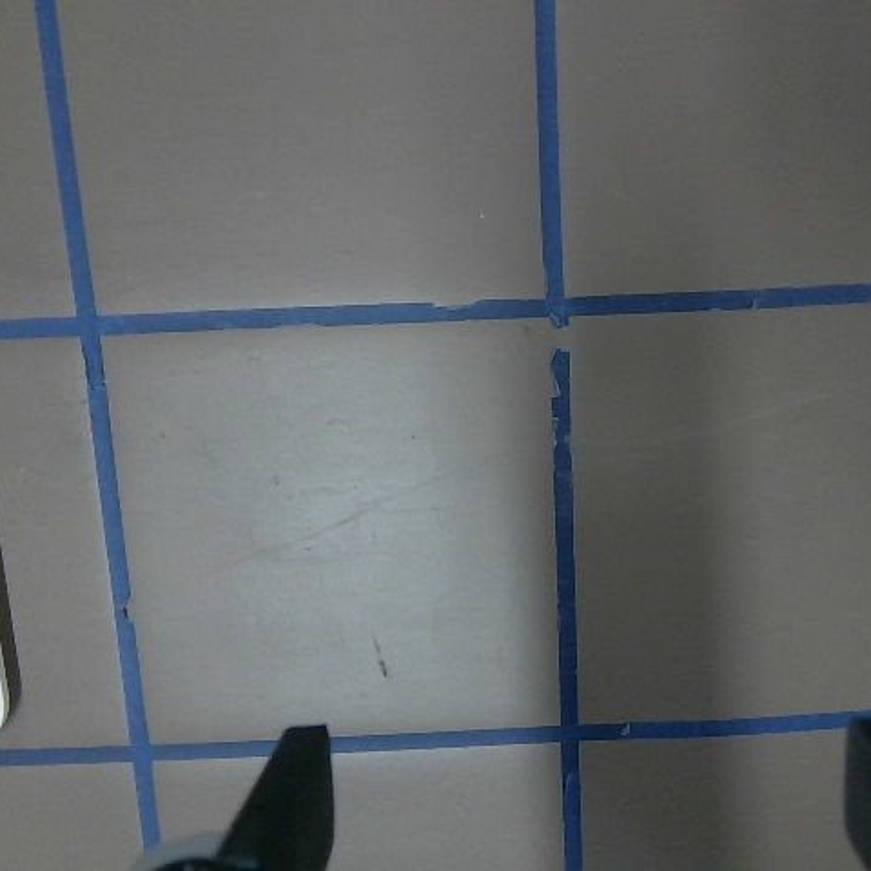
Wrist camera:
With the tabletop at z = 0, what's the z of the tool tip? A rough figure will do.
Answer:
The drop is 29 centimeters.
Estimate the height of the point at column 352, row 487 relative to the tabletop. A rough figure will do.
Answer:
Its height is 0 centimeters.
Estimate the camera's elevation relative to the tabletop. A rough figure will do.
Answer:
The camera is at 44 centimeters.
